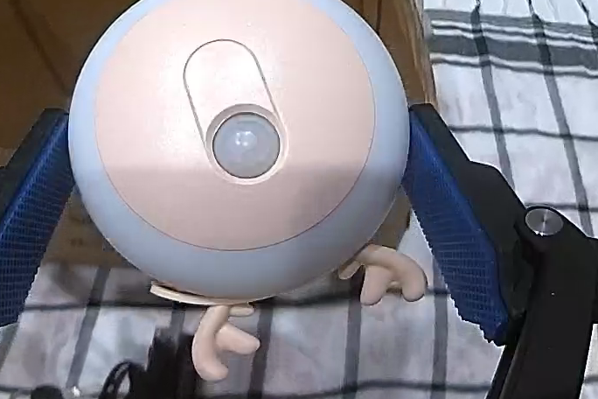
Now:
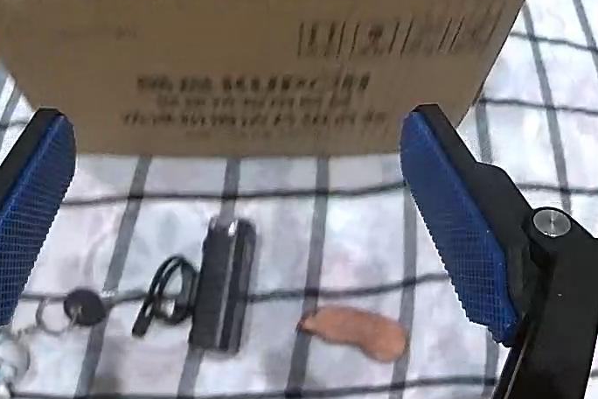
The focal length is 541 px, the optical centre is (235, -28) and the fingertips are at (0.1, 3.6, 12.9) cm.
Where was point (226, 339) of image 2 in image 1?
out of view
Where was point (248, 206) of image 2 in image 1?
[196, 316]
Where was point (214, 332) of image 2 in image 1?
out of view
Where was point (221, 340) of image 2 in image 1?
out of view
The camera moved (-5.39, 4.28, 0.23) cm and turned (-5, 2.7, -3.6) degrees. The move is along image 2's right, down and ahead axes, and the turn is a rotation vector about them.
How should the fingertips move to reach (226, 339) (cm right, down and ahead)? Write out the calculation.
Same point in image 1: out of view, so can't triangulate
Estimated depth ≈ 20.5 cm
Right of the camera ≈ -0.4 cm
Down from the camera ≈ 16.7 cm
Offset = (right, down, depth) - fingertips = (-0.4, 16.7, 20.5) - (0.1, 3.6, 12.9) = (-0.5, 13.1, 7.6) cm
Between the fingers? no
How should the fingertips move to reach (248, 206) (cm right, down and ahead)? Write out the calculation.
Same point in image 1: (196, 316)
Lens distortion: too large to triangulate
Estimated depth ≈ 27.8 cm
Right of the camera ≈ 0.7 cm
Down from the camera ≈ 12.9 cm
Offset = (right, down, depth) - fingertips = (0.7, 12.9, 27.8) - (0.1, 3.6, 12.9) = (0.6, 9.3, 14.9) cm
Between the fingers? no
